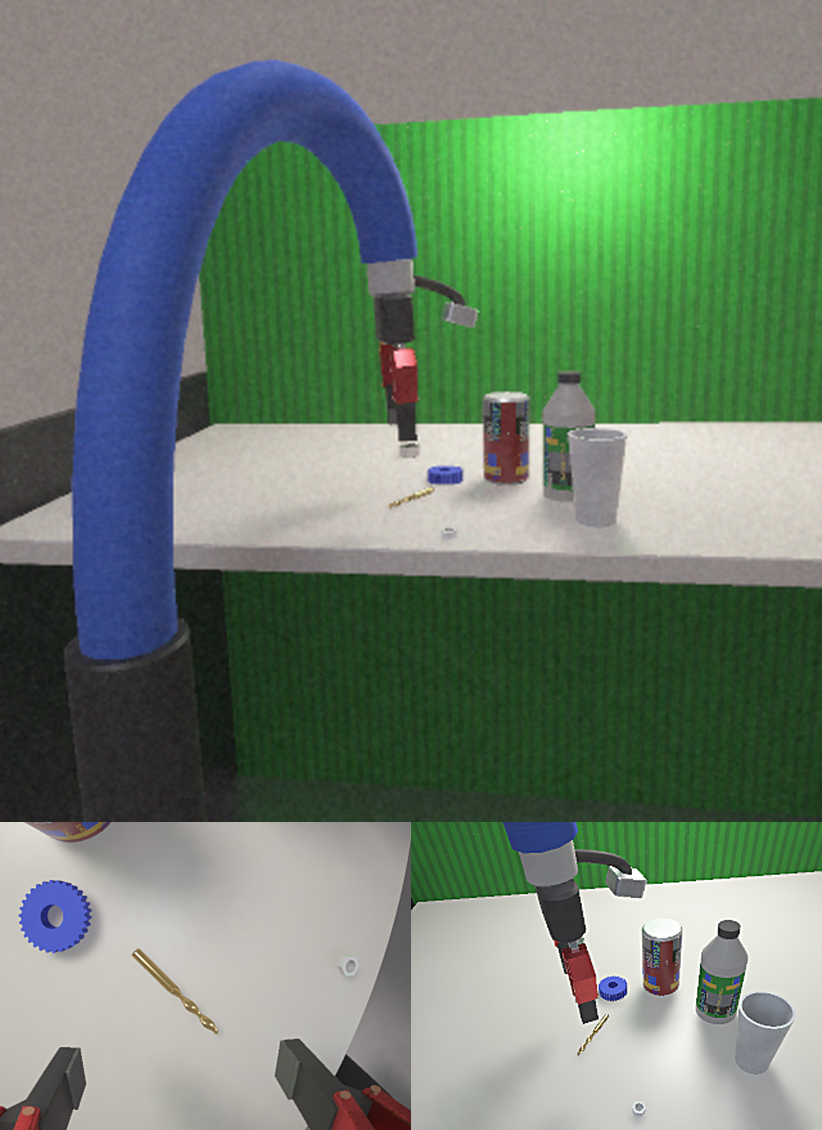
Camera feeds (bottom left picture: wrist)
how far sideways is the gear from the tool tip
In cm, please. 9.4 centimeters left
What lateral correction lines the TCP up with the nut at [352, 965], in cm? 15.2 centimeters right
Could you tell me the side and height adjustment to line the gripper up with the drill bit, in cm? 0.1 centimeters left / 1.2 centimeters up
How much approach distance remains between the fingertips and the gear, in cm? 7.9 centimeters
My hand camera: how far up or down to the nut at [352, 965] from my aim, in cm? 3.0 centimeters up
Which way, up or down in the wrist camera picture, should the jaws move so they point straight at the gear? up
